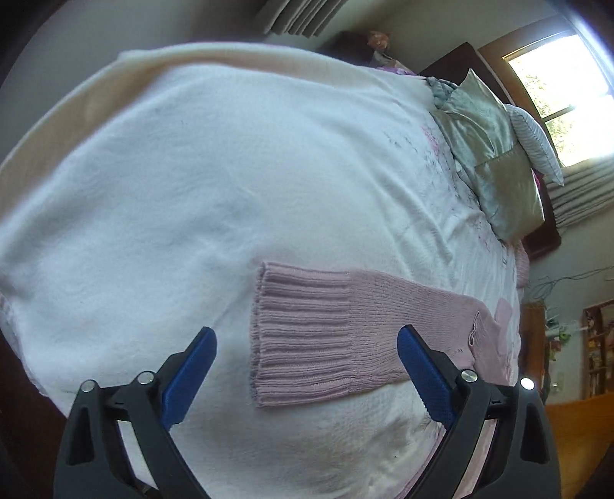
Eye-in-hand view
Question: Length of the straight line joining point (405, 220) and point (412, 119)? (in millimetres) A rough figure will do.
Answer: 319

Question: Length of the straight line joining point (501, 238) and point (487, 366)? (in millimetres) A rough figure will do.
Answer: 615

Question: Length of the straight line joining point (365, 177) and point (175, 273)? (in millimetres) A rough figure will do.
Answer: 208

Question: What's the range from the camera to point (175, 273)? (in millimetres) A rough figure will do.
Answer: 117

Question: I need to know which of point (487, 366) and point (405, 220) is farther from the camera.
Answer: point (487, 366)

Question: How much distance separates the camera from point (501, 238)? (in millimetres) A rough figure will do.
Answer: 753

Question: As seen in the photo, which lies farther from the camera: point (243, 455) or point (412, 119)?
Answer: point (412, 119)

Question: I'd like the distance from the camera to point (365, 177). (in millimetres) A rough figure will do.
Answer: 240

